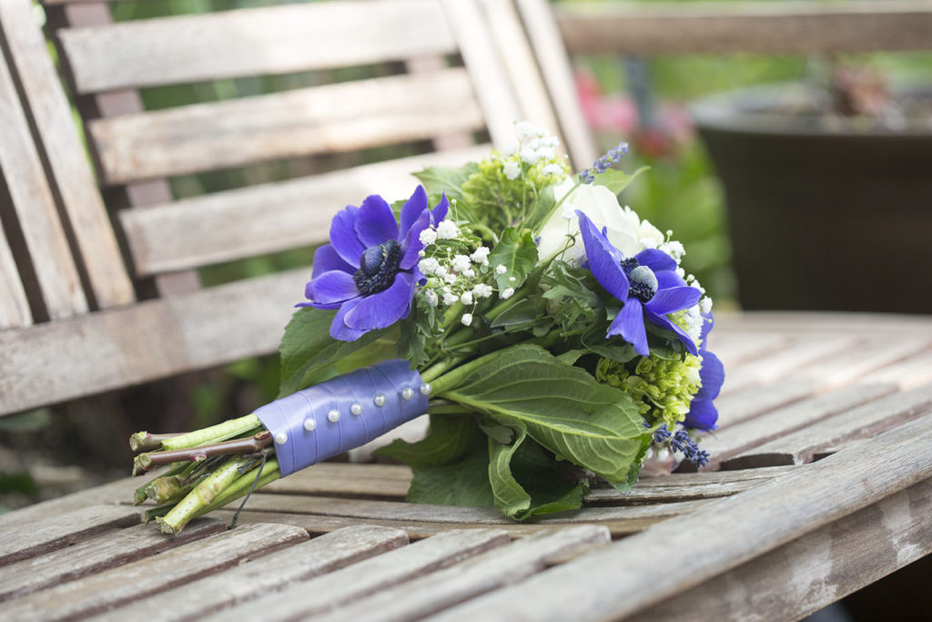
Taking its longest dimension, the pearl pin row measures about 0.085m.
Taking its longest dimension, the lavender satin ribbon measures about 0.082m.
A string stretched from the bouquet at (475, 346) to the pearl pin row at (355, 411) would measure 0.076m.
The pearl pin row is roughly 0.006m across.
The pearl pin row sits 0.843m from the camera.
